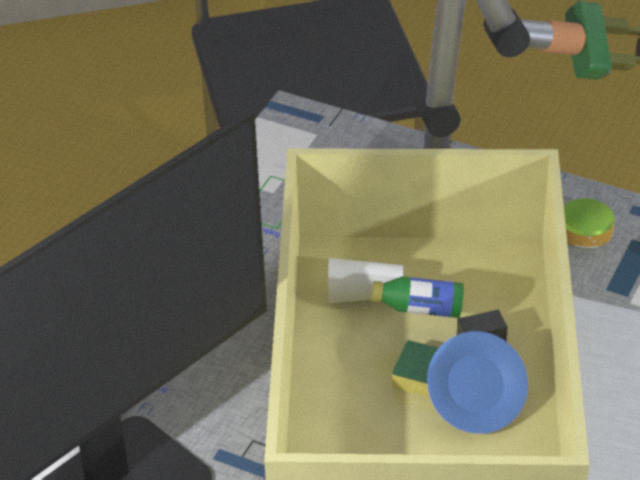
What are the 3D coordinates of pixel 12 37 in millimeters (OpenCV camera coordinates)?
(-790, -520, 4550)

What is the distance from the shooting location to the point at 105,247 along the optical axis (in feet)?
6.898

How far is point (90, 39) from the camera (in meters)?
4.536

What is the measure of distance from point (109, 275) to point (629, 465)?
0.766 metres

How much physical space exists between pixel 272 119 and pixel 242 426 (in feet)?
2.207

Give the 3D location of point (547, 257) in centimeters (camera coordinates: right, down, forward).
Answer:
(33.8, 2.6, 262.8)

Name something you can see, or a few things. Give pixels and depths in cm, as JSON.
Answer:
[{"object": "bottle", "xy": [420, 296], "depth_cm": 250.8}, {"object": "can", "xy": [588, 223], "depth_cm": 269.4}]

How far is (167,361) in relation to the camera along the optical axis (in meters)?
2.311

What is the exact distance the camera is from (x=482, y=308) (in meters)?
2.612

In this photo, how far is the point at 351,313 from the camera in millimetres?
2611

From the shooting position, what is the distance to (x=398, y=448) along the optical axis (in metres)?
2.420

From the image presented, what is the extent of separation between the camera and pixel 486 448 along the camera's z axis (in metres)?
2.417

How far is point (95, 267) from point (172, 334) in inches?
8.56

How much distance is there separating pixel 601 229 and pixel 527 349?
10.00 inches

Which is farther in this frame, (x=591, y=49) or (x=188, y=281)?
(x=591, y=49)

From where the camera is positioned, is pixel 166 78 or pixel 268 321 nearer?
pixel 268 321

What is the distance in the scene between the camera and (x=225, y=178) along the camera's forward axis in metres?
2.210

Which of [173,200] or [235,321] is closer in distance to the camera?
[173,200]
